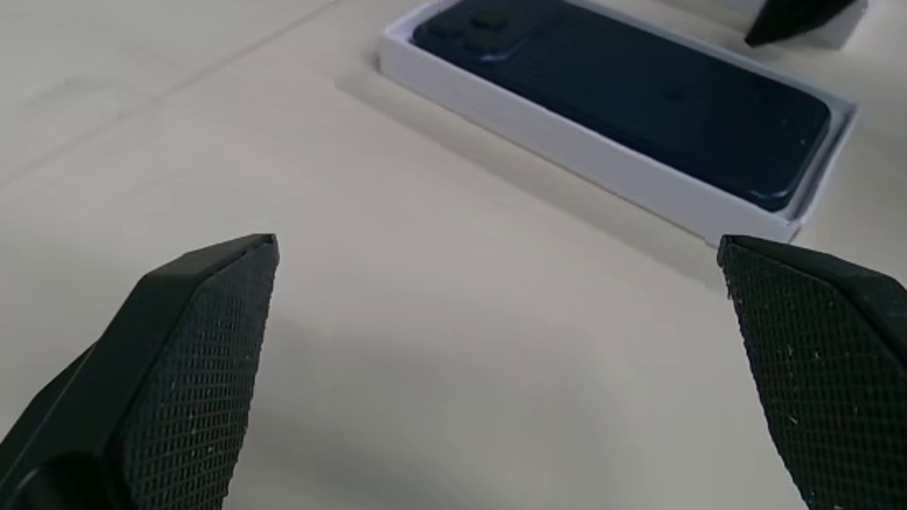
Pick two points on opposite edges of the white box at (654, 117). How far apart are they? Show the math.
Actual size ≈ 17.3 cm
Endpoints: (408, 13), (821, 189)
Size in pixels = sqrt((821 - 408)^2 + (189 - 13)^2) = 449 px
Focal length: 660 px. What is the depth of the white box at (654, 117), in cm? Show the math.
Distance from the camera = focal length * actual size / size in pixels = 660 * 17.3 / 449 = 25.4 cm
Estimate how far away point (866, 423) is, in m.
0.067
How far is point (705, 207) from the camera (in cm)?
22.2
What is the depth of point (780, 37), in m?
0.308
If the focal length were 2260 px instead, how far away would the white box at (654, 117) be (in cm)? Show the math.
Distance from the camera = focal length * actual size / size in pixels = 2260 * 17.3 / 449 = 87.1 cm
